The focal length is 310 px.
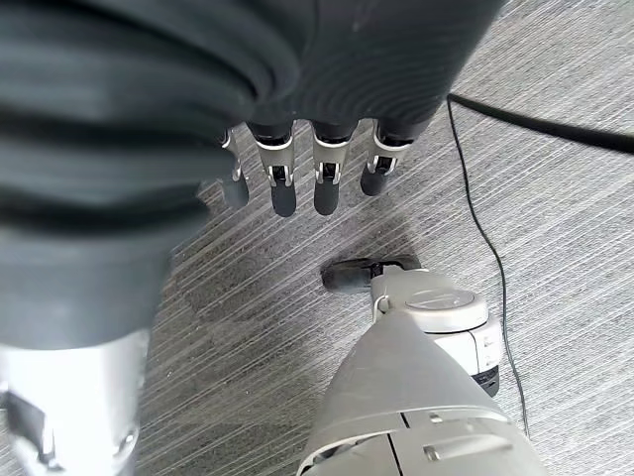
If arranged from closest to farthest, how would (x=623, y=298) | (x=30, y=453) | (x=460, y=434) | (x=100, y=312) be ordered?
(x=100, y=312)
(x=30, y=453)
(x=460, y=434)
(x=623, y=298)

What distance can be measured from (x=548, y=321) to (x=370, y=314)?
0.32 metres

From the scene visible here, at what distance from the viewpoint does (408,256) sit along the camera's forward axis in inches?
23.79

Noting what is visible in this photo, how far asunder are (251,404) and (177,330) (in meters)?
0.23

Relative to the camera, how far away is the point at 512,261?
1.885ft

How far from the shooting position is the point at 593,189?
536mm

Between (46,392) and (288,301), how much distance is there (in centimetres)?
59.9

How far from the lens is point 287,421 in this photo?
0.68m

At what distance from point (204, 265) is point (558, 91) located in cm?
72.7

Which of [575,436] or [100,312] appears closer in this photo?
[100,312]

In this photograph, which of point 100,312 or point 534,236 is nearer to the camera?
point 100,312

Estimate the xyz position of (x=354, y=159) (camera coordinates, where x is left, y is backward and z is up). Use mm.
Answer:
(-101, -600, 187)

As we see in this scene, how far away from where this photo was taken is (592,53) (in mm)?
510

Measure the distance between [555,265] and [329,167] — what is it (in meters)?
0.60

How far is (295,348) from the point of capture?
2.171 feet

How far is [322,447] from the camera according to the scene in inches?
6.54

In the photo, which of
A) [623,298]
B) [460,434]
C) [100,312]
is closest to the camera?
[100,312]

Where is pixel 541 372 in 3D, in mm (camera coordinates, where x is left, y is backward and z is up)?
(-449, -588, -217)

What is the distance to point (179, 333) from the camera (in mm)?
703

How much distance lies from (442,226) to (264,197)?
350 millimetres

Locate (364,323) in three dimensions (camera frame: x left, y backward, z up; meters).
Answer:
(-0.126, -0.632, -0.137)

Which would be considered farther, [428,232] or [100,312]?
[428,232]

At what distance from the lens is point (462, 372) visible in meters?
0.21
